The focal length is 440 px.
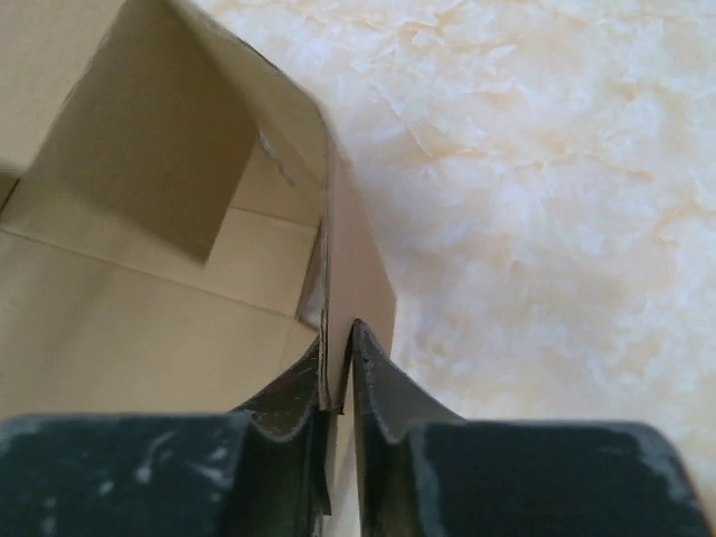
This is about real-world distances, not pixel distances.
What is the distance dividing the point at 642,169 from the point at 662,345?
0.351 ft

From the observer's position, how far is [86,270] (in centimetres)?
30.7

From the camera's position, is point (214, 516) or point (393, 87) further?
point (393, 87)

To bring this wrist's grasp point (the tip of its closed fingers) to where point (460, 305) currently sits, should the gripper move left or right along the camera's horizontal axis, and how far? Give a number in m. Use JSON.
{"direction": "right", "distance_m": 0.067}

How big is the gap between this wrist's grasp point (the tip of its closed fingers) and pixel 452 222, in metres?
0.155

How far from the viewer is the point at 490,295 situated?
0.269 meters

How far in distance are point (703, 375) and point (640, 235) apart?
0.086 meters

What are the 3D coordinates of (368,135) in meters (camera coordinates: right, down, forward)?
(0.007, -0.093, 0.299)

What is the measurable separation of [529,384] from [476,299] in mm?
58

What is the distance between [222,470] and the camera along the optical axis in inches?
1.22

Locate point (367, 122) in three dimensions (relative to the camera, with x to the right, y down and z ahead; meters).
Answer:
(0.007, -0.103, 0.301)

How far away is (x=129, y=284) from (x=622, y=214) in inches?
12.77

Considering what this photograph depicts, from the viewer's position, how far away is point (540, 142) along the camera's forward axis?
0.281 metres

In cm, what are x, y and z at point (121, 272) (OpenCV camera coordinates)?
(-16.5, 0.0, 30.3)

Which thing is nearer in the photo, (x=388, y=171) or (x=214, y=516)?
(x=214, y=516)

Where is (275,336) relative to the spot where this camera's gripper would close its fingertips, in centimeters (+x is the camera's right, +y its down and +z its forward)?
(-4.7, 1.9, 12.3)

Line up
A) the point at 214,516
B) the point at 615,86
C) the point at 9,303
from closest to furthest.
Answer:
the point at 214,516
the point at 615,86
the point at 9,303

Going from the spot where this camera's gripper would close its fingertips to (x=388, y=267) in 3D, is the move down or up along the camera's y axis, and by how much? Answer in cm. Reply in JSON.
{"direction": "up", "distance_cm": 2.3}

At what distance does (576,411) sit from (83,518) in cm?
27.2

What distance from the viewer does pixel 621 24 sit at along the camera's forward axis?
0.938 feet

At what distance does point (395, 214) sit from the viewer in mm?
287

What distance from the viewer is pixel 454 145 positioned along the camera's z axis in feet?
0.947

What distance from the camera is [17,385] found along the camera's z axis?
29.8cm

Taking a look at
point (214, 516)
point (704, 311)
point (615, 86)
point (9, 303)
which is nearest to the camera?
point (214, 516)

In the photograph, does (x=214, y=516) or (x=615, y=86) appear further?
(x=615, y=86)

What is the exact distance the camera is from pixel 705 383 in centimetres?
24.3

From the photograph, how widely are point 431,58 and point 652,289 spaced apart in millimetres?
206
